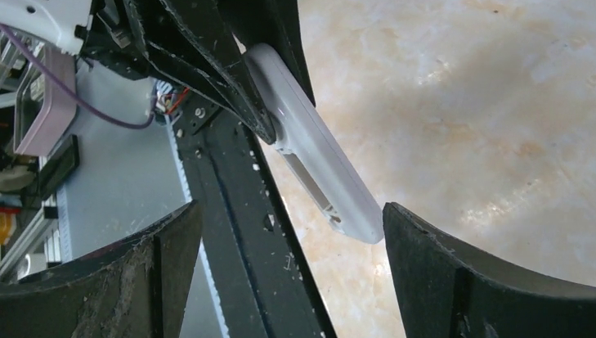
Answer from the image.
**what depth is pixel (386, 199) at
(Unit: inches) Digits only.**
11.8

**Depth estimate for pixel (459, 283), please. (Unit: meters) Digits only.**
0.081

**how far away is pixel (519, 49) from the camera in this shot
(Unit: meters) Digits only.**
0.252

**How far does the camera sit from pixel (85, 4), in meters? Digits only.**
0.358

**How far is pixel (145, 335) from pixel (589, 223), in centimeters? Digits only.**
25.4

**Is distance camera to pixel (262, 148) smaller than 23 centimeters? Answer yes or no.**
No

